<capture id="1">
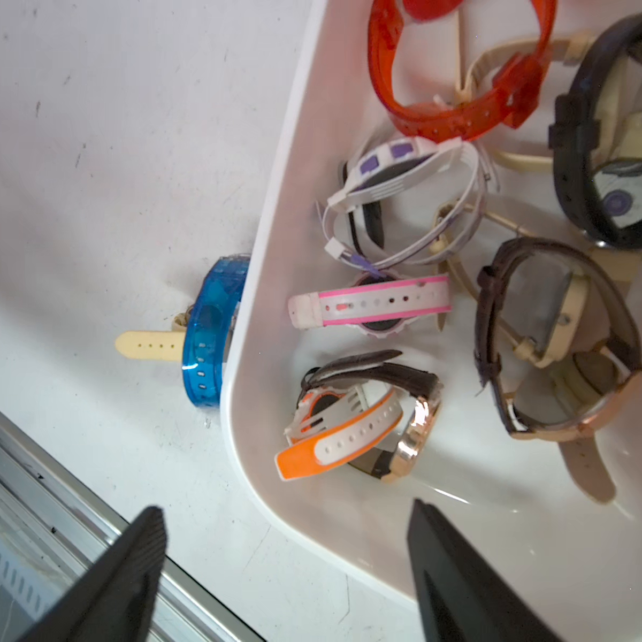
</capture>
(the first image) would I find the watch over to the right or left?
right

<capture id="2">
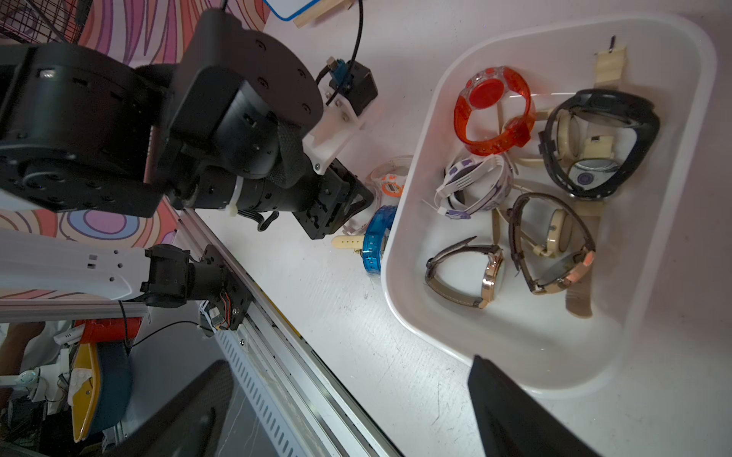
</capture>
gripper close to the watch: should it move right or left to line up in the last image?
right

